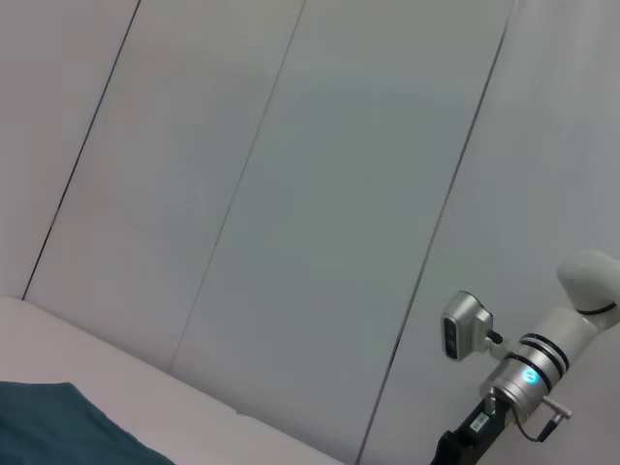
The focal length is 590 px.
From where this photo was taken, how far away is the spot at pixel (232, 437)?
(A) 0.807 m (B) 3.349 m (C) 6.822 m (D) 1.644 m
-> A
What's the camera depth reading for the shirt at (58, 426)?
(A) 1.097 m (B) 1.971 m (C) 0.340 m (D) 0.611 m
-> D
Please tell me the depth of the spot at pixel (350, 92) as seen from the camera.
(A) 1.046 m (B) 0.558 m
-> A
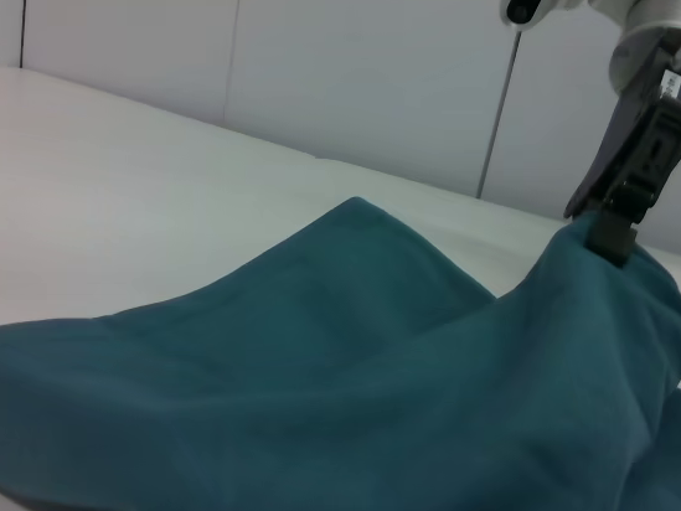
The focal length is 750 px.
From where this photo was taken, how far away is the spot at pixel (408, 3)?
(A) 0.125 m (B) 0.903 m (C) 0.242 m (D) 0.468 m
-> B
What's the camera depth reading for the spot at pixel (222, 132)?
(A) 8.000 m (B) 2.005 m (C) 1.003 m (D) 4.005 m
-> C
Please tell me the depth of the spot at pixel (211, 75) as seen from the camera.
(A) 0.515 m (B) 2.154 m (C) 4.403 m (D) 1.053 m
-> D
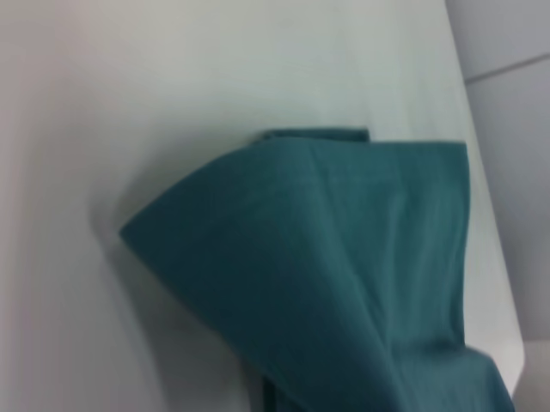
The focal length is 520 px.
From where this photo was taken, how far away is the spot at pixel (287, 47)?
(A) 0.323 m (B) 0.230 m
-> A
What's the camera depth reading for the spot at pixel (55, 154)?
(A) 0.289 m (B) 0.103 m (C) 0.173 m
-> C
Please tell me the depth of the spot at pixel (538, 56) as seen from the camera.
(A) 1.399 m (B) 0.993 m (C) 0.705 m
-> C
